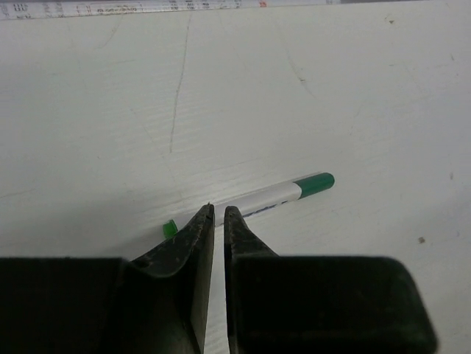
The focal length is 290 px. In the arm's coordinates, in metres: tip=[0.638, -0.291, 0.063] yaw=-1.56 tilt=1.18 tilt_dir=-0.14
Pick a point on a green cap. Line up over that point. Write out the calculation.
Green cap: pixel (313, 184)
Where the gripper would land: (203, 220)
Error right in the picture ≈ 0.074 m
Error up in the picture ≈ 0.026 m
Picture right, in the arm's axes = (cos(yaw), sin(yaw)) = (cos(-1.56), sin(-1.56)) = (0.011, -1.000)
Picture up, in the arm's axes = (-sin(yaw), cos(yaw)) = (1.000, 0.011)
Move = error right × picture right + error up × picture up = 0.074 × (0.011, -1.000) + 0.026 × (1.000, 0.011) = (0.027, -0.074) m
Goal = tip + move = (0.638, -0.291) + (0.027, -0.074) = (0.665, -0.365) m
Distance to move = √(0.027² + (-0.074)²) = 0.079 m
Lined up before the move (within 0.02 m)? 0.079 ≥ 0.02, so no
